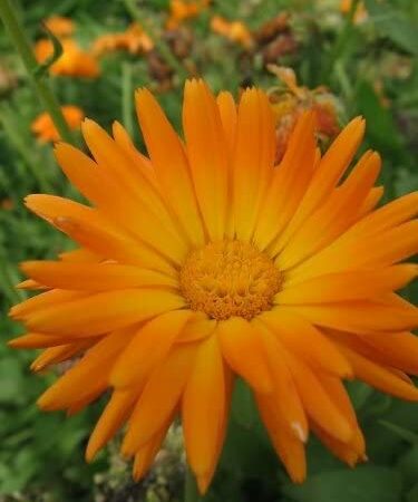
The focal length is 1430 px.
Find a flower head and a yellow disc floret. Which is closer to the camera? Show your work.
Flower head: at (300, 105), depth ≈ 27.9 cm
Yellow disc floret: at (230, 280), depth ≈ 24.4 cm
Compare the depths: 24.4 < 27.9
Closer: yellow disc floret
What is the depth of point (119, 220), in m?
0.24
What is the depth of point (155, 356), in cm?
21.5
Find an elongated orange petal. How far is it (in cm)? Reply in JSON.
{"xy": [104, 311], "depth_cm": 21.9}
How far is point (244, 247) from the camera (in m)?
0.26
